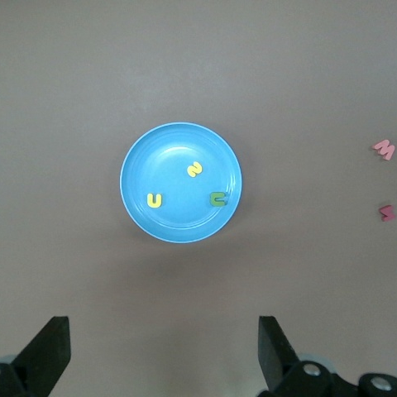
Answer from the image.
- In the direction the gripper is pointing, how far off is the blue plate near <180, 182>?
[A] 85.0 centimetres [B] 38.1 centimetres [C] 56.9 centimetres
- B
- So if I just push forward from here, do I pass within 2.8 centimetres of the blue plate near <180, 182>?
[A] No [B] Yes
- A
